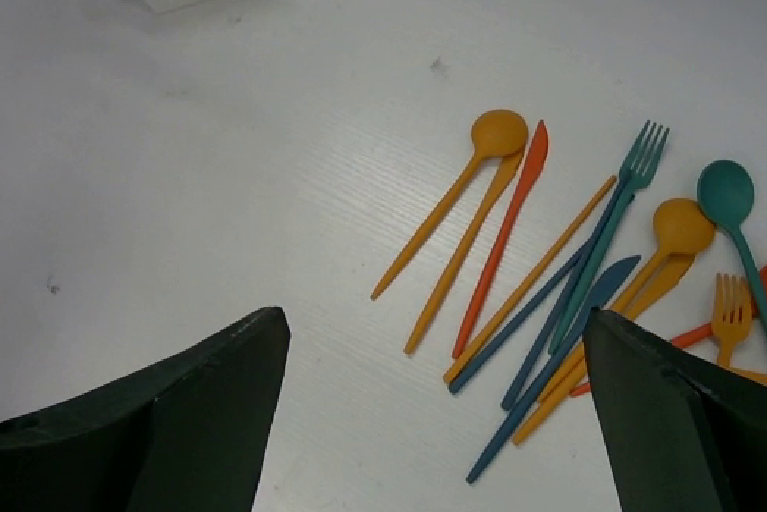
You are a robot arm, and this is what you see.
Input: Dragging the mouse pointer from the red knife located at (511,220) to the teal spoon located at (731,206) in this image, which way would it move, right or left?
Output: right
Input: Counting the teal spoon located at (731,206) and the orange spoon located at (474,154), how many lie further right in the image than the orange spoon located at (474,154): one or none?
Output: one
Input: When adding a border on one side to centre the teal fork located at (621,198), which side gets the border, left or right?
Output: right
Input: If I pad the canvas so the teal fork located at (621,198) ends up centred, which side needs no padding, right or left?
Output: left
